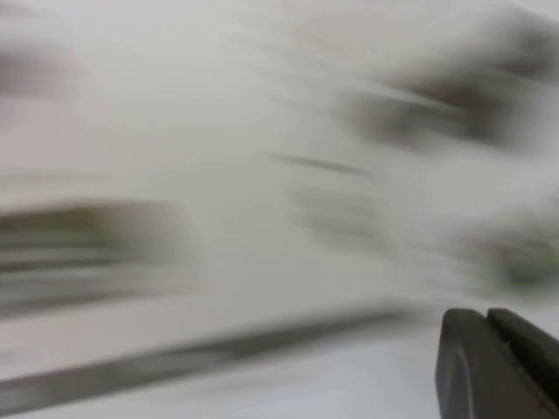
the blurred page at (228,219) z-depth = 18.8 cm.
the spot at pixel (261,235)/the spot at pixel (143,286) farther from lens = The spot at pixel (261,235).
the blurred page at (228,219)–the spot at pixel (295,348) distance = 5.2 cm.
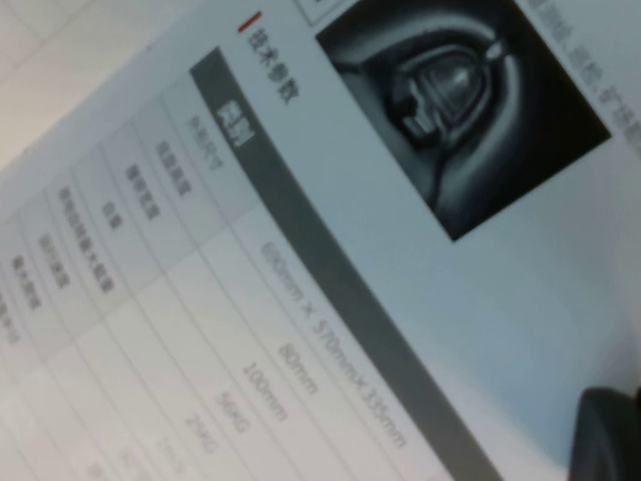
the spot at pixel (444,381) z-depth = 12.1 cm.
the spot at pixel (538,396)/the spot at pixel (78,240) farther from lens = The spot at pixel (78,240).
the page at (348,303)–the spot at pixel (52,131) distance = 7.1 cm.
